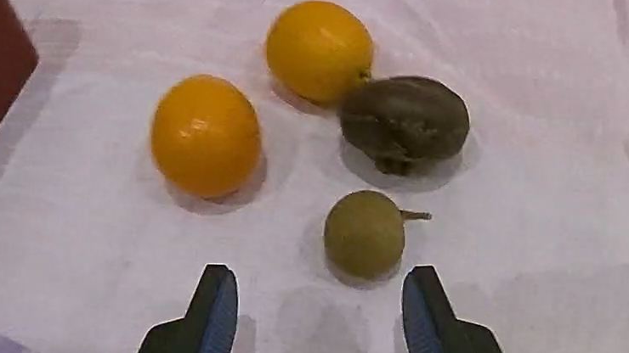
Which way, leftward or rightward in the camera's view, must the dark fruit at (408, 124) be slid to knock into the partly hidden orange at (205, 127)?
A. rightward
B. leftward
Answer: B
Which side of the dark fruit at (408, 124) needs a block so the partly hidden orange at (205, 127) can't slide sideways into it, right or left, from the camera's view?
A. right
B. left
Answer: B
